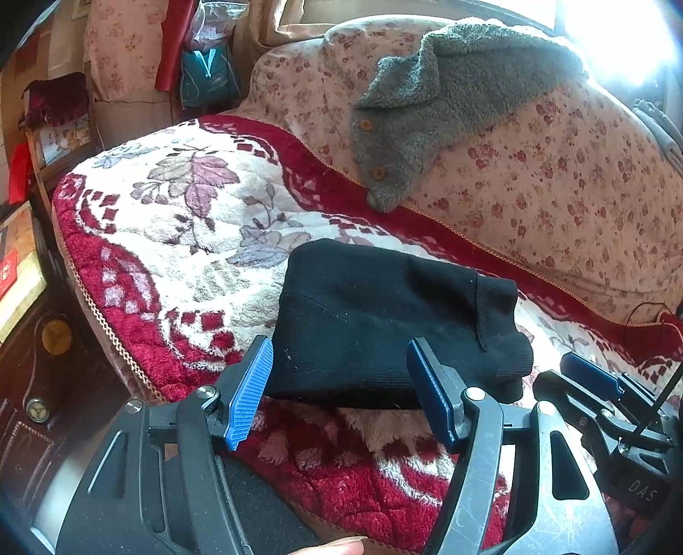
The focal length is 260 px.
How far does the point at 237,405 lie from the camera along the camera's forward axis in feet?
0.235

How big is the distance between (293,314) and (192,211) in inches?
10.18

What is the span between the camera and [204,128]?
1.544ft

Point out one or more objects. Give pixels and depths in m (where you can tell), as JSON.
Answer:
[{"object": "flowered cushion", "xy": [555, 179]}, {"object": "grey fleece garment", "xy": [448, 103], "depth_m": 0.418}, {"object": "red-and-cream floral blanket", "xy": [171, 205], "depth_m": 0.308}, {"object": "black pants", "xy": [384, 325], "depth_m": 0.213}]

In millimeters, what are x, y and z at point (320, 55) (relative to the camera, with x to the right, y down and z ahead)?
(-48, -610, 520)

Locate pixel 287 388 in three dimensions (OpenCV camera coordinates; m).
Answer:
(-0.033, 0.071, 0.158)

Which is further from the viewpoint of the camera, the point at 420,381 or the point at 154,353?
the point at 154,353

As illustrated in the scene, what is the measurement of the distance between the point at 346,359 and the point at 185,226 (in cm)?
29.5

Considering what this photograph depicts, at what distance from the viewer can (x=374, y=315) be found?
0.722 ft

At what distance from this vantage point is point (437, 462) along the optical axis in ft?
0.564

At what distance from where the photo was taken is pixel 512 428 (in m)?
0.060

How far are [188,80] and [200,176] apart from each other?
627 millimetres

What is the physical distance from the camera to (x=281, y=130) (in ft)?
1.693

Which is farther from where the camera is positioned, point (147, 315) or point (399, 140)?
point (399, 140)

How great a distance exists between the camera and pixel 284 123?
1.884 feet

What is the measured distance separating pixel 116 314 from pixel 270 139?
0.435m

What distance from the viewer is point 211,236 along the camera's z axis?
352 mm

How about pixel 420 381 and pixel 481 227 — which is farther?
pixel 481 227
